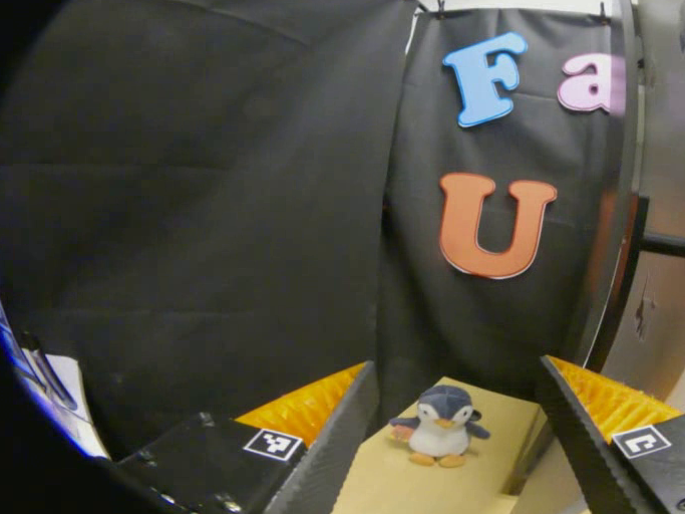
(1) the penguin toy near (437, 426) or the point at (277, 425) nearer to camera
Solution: The point at (277, 425) is nearer.
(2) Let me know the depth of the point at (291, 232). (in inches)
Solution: 27.4 inches, roughly.
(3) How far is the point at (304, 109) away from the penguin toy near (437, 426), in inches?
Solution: Just about 30.0 inches.
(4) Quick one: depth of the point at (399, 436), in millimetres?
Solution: Somewhere near 580 millimetres.
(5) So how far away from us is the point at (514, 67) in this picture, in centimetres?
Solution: Around 63.1 centimetres.
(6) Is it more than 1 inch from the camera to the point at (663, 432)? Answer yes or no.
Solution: yes
